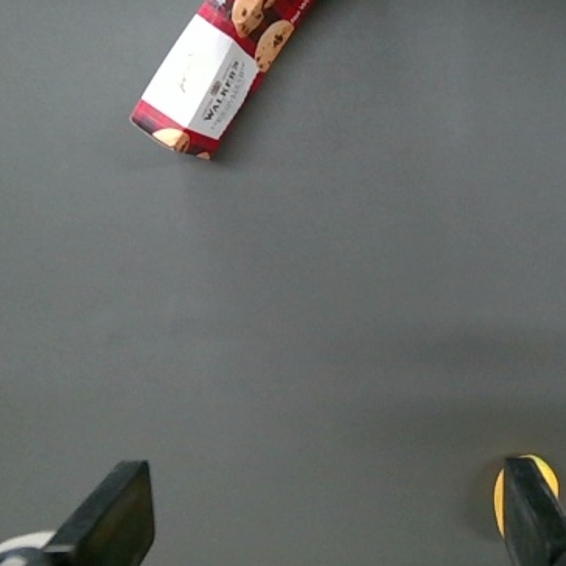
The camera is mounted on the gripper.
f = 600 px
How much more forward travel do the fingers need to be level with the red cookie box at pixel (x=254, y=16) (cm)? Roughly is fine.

31 cm.

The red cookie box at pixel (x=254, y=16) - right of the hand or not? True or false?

False.

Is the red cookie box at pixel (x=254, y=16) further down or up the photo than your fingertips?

Up.

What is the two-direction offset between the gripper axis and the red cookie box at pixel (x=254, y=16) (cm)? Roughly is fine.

7 cm to the left / 19 cm up.

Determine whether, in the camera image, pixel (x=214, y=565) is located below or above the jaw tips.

Below.

